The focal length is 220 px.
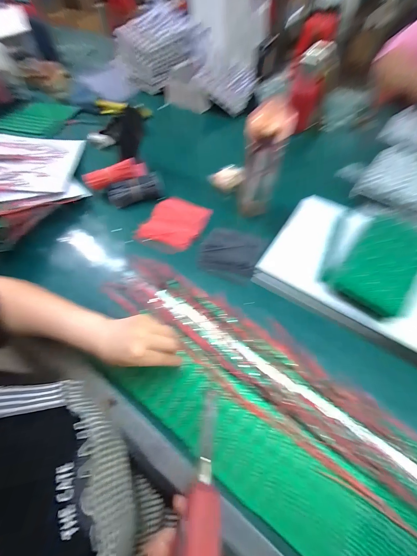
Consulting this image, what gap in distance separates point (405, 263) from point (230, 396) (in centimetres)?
35.7

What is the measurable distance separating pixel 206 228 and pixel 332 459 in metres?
0.44

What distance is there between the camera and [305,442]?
0.29m

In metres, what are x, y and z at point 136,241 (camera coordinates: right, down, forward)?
(-0.161, -0.082, 0.480)

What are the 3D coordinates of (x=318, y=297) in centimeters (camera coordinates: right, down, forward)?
(19.3, 3.4, 37.7)

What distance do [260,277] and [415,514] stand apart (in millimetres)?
354

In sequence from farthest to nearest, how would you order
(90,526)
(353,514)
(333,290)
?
1. (333,290)
2. (353,514)
3. (90,526)

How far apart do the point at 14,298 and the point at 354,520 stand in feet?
1.73

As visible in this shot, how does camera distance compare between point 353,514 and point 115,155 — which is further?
point 115,155

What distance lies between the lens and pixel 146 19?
0.73m

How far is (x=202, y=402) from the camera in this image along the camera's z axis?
320mm

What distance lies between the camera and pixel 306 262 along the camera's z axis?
41.3cm

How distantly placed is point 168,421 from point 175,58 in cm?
105.2

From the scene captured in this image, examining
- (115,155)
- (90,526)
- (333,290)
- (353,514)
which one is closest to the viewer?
(90,526)

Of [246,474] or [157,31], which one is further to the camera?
[157,31]

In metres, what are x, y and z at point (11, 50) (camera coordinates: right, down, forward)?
(-0.821, -0.949, 0.900)

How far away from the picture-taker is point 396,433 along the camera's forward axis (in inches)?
11.63

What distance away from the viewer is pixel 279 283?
1.321 ft

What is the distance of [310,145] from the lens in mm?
674

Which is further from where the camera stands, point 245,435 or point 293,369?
point 293,369

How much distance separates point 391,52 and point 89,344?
1.30 m

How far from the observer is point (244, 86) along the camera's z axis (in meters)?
0.77

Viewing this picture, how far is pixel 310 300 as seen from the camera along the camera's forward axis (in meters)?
0.39
